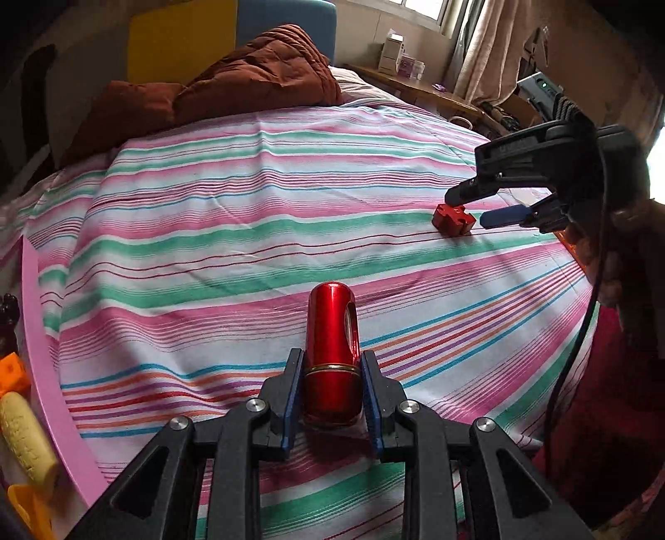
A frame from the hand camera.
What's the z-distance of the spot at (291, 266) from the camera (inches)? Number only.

6.4

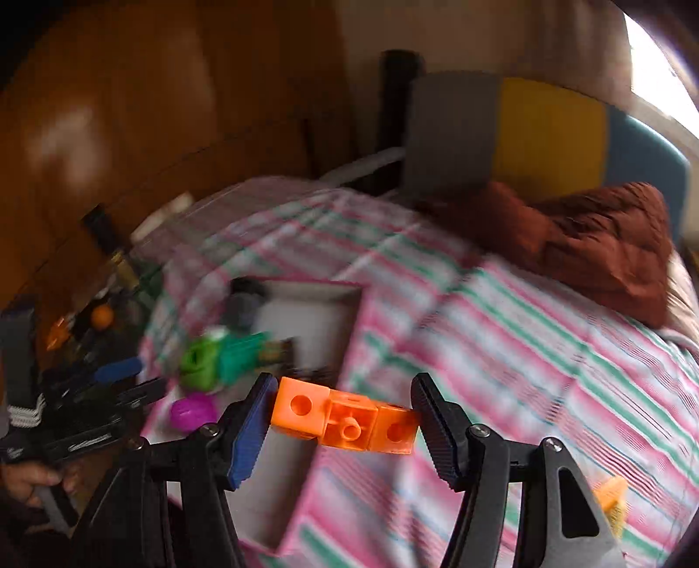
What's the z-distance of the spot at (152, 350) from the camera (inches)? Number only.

13.0

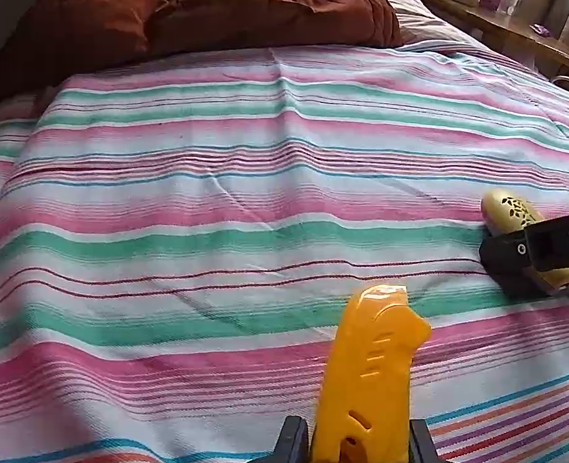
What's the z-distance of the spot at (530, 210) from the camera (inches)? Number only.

7.5

